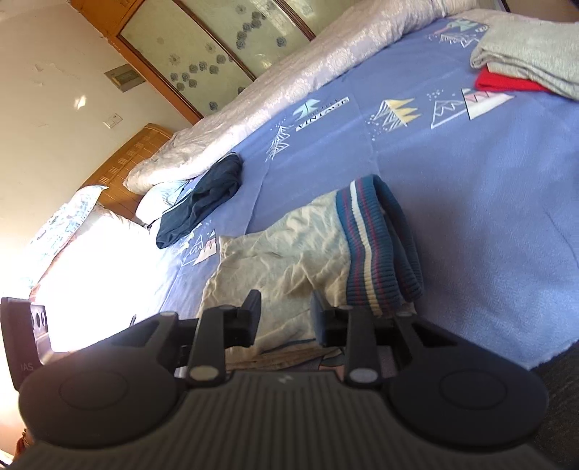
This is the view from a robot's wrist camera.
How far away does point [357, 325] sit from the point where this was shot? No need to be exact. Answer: 3 inches
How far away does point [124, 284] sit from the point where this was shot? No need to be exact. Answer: 37 inches
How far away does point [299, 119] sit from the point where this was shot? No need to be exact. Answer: 30 inches
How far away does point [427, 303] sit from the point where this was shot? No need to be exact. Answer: 8 inches
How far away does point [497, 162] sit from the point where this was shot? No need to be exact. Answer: 9 inches
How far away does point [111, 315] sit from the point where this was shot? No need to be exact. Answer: 32 inches
